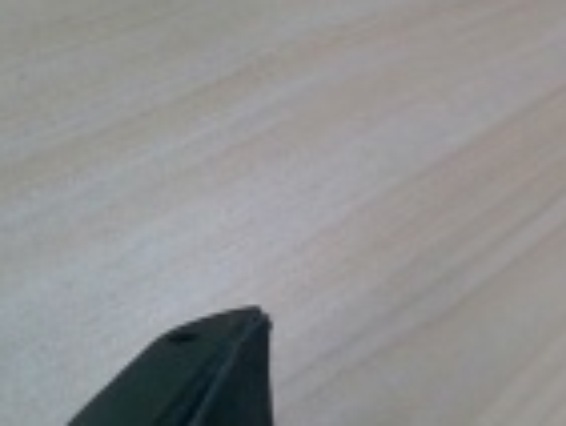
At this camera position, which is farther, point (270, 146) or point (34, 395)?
point (270, 146)

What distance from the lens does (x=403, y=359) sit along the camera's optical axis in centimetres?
16.2

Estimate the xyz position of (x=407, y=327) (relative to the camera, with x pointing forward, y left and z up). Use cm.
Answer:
(16.6, -2.4, -2.2)

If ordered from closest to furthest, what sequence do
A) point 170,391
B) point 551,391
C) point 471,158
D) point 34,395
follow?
point 170,391
point 34,395
point 551,391
point 471,158

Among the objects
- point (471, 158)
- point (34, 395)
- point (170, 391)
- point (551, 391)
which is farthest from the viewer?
point (471, 158)

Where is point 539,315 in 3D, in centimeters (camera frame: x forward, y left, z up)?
(17.5, -5.3, -2.1)

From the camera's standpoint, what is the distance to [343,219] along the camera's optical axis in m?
0.176

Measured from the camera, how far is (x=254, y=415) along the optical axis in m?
0.097

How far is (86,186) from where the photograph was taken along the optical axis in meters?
0.166

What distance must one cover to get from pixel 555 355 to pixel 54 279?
3.72 inches

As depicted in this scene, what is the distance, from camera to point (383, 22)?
0.691 ft

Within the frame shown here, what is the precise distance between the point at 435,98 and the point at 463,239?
1.49 inches

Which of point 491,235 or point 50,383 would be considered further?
point 491,235

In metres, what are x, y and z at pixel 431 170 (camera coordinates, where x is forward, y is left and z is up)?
(0.189, -0.032, 0.009)

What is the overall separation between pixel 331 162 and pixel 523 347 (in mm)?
54

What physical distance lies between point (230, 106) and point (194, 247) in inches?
1.34

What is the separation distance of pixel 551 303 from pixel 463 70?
6.3 centimetres

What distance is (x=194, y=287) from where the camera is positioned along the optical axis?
160 mm

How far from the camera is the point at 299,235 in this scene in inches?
6.75

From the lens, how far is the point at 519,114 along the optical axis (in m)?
0.206

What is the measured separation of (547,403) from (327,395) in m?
0.045

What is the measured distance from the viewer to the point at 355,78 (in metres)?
0.198

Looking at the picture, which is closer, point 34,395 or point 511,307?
point 34,395
